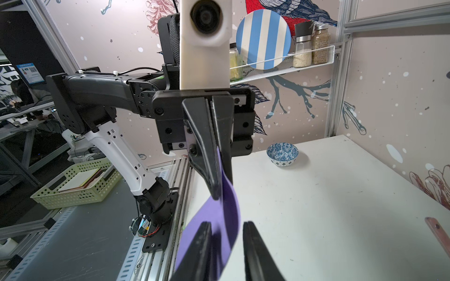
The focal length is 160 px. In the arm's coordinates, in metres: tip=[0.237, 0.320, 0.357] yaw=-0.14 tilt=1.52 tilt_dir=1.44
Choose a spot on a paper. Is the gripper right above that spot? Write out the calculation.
Paper: at (226, 201)
Going straight down, the gripper lands at: (226, 229)
Gap right in the image ≈ 0.001 m
Gap up in the image ≈ 0.006 m
Image right, in the arm's axes = (cos(yaw), sin(yaw)) = (cos(-0.14), sin(-0.14)) = (0.990, -0.140)
Image up, in the arm's axes = (-sin(yaw), cos(yaw)) = (0.140, 0.990)
Move = gap right · image right + gap up · image up = 0.001 · (0.990, -0.140) + 0.006 · (0.140, 0.990) = (0.002, 0.006) m
Goal = tip + move = (0.237, 0.320) + (0.002, 0.006) = (0.239, 0.326) m
Length of the move = √(0.002² + 0.006²) = 0.006 m
Lined up (within 0.02 m)? 0.006 < 0.02, so yes
